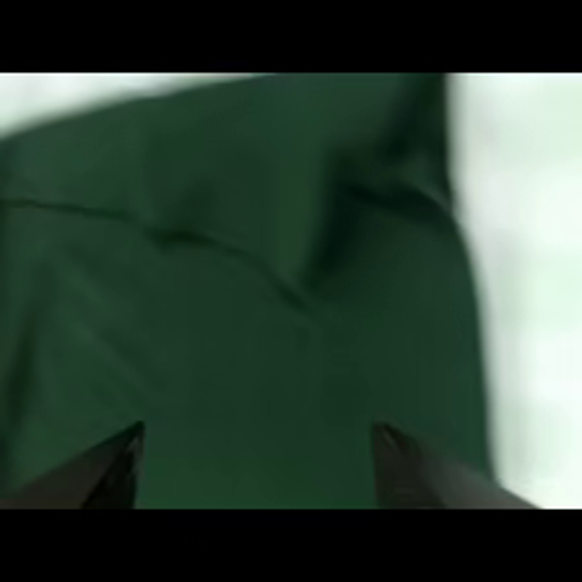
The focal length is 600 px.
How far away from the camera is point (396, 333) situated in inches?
12.64

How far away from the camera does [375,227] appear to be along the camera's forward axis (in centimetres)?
32.2

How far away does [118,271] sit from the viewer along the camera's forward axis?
1.320 ft

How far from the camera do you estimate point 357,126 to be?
0.312 meters

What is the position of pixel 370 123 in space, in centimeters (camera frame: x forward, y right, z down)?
(30.9, 6.1, -10.4)

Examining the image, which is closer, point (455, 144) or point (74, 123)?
point (455, 144)

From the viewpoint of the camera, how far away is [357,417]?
329 millimetres

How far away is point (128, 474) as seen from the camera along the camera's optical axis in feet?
0.583

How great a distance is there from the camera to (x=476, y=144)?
0.955 ft

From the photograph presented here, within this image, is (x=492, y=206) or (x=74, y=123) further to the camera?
(x=74, y=123)

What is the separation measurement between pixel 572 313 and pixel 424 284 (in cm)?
7.0

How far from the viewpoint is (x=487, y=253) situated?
299 mm

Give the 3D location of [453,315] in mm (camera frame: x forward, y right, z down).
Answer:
(312, 105, -4)

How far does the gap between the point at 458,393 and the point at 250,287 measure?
0.432ft

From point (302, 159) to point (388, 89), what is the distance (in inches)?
2.24

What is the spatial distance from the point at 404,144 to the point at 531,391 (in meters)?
0.141

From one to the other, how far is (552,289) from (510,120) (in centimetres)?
8.2

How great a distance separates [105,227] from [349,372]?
0.198 metres

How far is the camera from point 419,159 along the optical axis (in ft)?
1.008

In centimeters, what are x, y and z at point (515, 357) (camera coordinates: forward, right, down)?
(30.1, 13.3, 1.7)
